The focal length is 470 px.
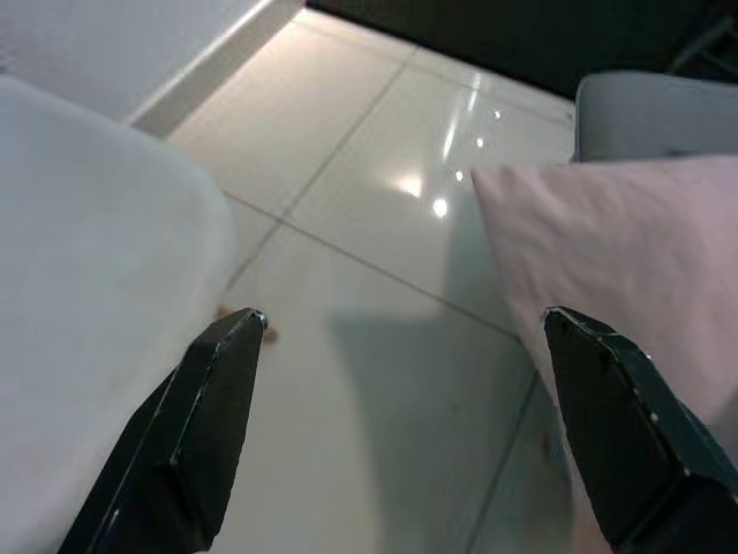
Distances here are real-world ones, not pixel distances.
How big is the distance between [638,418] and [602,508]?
0.02 m

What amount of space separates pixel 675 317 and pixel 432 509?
55.8 centimetres

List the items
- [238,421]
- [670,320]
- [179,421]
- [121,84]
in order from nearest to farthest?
[179,421] → [238,421] → [670,320] → [121,84]

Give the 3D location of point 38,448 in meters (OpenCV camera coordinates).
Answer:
(-0.267, 0.137, 0.374)

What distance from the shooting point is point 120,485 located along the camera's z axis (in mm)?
64

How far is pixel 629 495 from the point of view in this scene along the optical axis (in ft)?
0.25

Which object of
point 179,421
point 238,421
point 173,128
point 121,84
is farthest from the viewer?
point 173,128

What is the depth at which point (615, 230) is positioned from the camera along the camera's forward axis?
1.309 feet

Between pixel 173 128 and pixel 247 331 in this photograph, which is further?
pixel 173 128

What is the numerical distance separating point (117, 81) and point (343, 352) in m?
0.68

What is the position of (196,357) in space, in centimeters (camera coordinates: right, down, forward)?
(-3.1, 1.4, 8.3)

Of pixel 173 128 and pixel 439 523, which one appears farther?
pixel 173 128

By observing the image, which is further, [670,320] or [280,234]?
[280,234]

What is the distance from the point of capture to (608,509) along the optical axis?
8.1cm

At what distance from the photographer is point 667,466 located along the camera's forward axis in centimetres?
6.8

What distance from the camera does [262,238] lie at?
96.1cm

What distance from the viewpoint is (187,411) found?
73 mm

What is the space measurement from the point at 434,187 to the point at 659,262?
68.8 centimetres

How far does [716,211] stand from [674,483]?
38.8cm

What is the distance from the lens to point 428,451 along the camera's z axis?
2.606 feet

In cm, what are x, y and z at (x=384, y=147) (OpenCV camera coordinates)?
(2.3, -29.3, 108.1)

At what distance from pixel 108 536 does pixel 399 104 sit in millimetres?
1178

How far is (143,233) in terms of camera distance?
1.545ft
